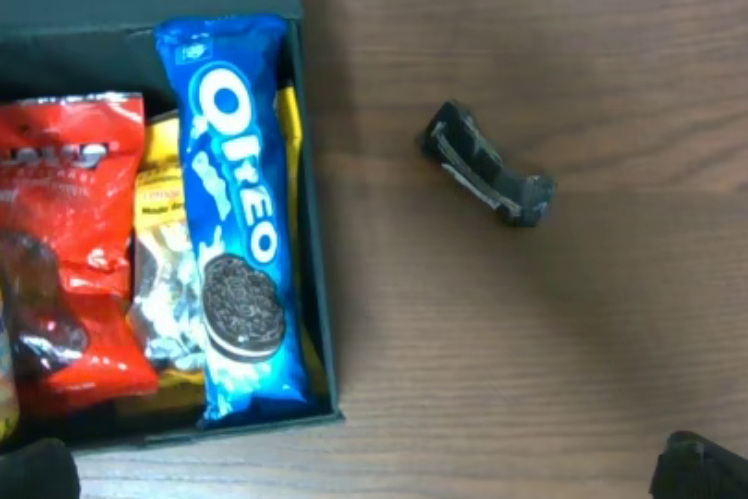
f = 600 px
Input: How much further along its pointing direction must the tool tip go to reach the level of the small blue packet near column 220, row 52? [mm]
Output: 197 mm
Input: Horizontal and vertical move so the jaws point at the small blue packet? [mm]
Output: left: 61 mm, then up: 46 mm
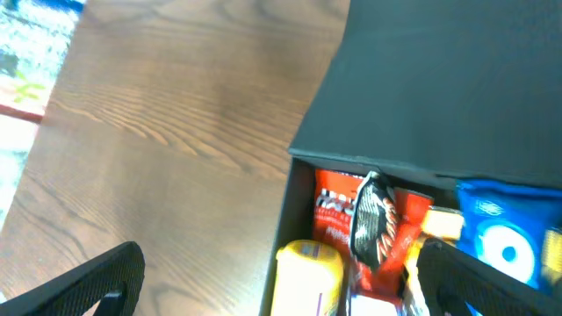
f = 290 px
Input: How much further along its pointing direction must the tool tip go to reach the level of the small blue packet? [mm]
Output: 71 mm
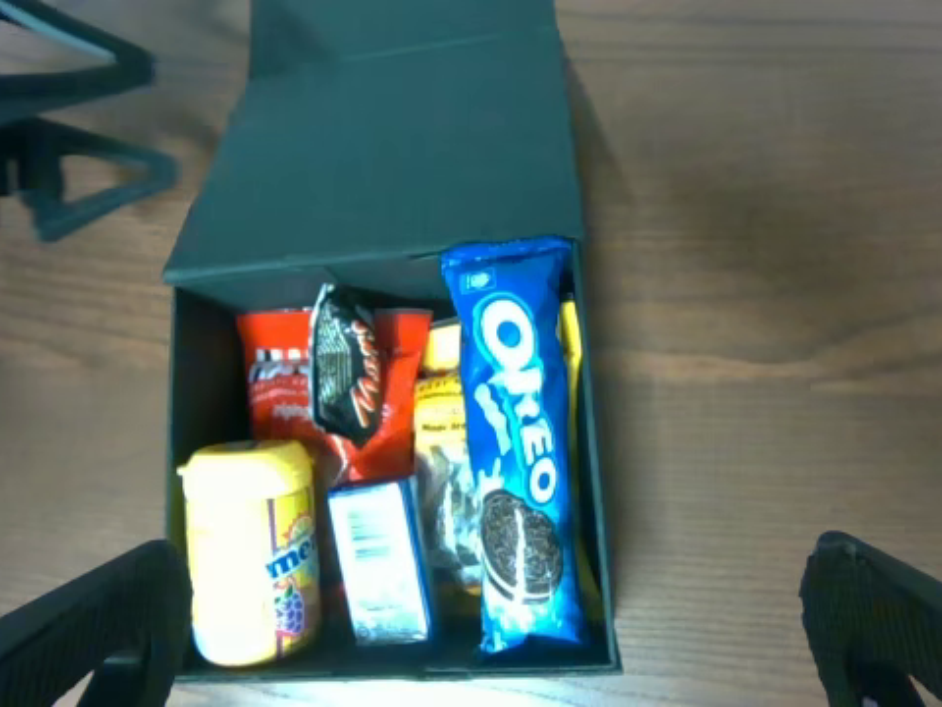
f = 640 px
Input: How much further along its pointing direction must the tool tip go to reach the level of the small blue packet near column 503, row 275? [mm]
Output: 190 mm
